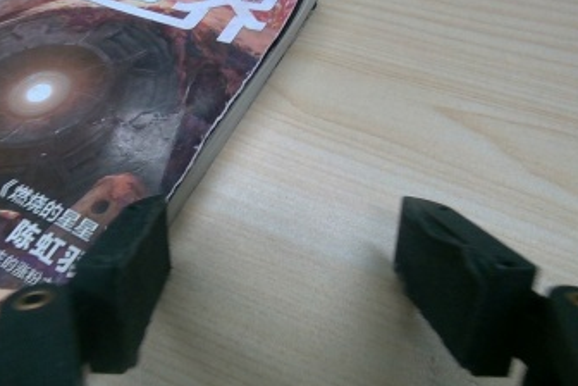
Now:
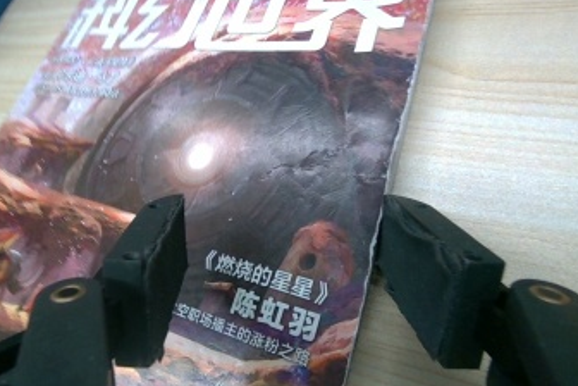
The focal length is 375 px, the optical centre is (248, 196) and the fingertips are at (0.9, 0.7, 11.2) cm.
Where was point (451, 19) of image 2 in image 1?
[306, 59]
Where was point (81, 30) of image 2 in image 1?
out of view
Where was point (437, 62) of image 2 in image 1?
[283, 91]
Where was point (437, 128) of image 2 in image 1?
[263, 147]
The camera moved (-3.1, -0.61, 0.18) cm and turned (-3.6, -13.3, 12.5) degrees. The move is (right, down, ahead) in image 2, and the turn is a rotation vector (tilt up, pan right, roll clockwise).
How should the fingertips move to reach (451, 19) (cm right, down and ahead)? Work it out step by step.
In image 1: (306, 59)
Lens distortion: small
Without the rotation = (306, 59) rotated by (3.6, 13.3, -12.5) degrees = (365, 3)
Shift in x = 365 − 451 = -86 px
Pixels from centre = 365 − 248 = 117 px
Depth = (focal length × move right − pixels from centre × move ahead) / shift = (375 × (-3.1) − 117 × 0.18) / (-86) = (-1162.5 − 21.06) / (-86) = -1183.56 / (-86) = 13.8 cm
Right of the camera = (x − centre x) × depth / focal length = (451 − 248) × 13.8 / 375 = 7.5 cm
Down from the camera = (y − centre y) × depth / focal length = (19 − 196) × 13.8 / 375 = -6.5 cm
Offset = (right, down, depth) − fingertips = (7.5, -6.5, 13.8) − (0.9, 0.7, 11.2) = (6.6, -7.2, 2.6) cm
Between the fingers? no
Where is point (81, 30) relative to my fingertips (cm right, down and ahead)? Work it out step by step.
In image 1: out of view, so can't triangulate
Depth by eye ≈ 19.8 cm
Right of the camera = (x − centre x) × depth / focal length = (81 − 248) × 19.8 / 375 = -8.8 cm
Down from the camera = (y − centre y) × depth / focal length = (30 − 196) × 19.8 / 375 = -8.8 cm
Offset = (right, down, depth) − fingertips = (-8.8, -8.8, 19.8) − (0.9, 0.7, 11.2) = (-9.7, -9.5, 8.6) cm
Between the fingers? no
